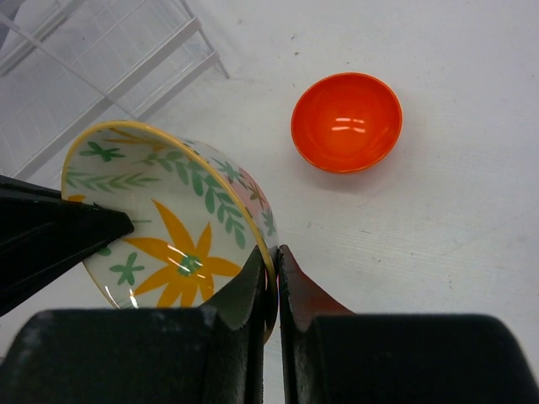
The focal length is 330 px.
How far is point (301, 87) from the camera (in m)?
0.418
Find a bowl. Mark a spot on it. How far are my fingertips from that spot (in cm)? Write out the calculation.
Where the fingertips would meet: at (273, 247), depth ≈ 14.9 cm
Bowl: at (347, 118), depth ≈ 36.5 cm
Ahead = object depth - fingertip depth = 36.5 - 14.9 = 21.6 cm
Right of the fingertips ≈ 8.0 cm
Down from the fingertips ≈ -11.6 cm
Total distance = √(ahead² + right² + down²) = √(21.6² + 8.0² + (-11.6)²) = 25.8 cm
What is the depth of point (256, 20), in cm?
46.0
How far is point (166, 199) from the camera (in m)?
0.180
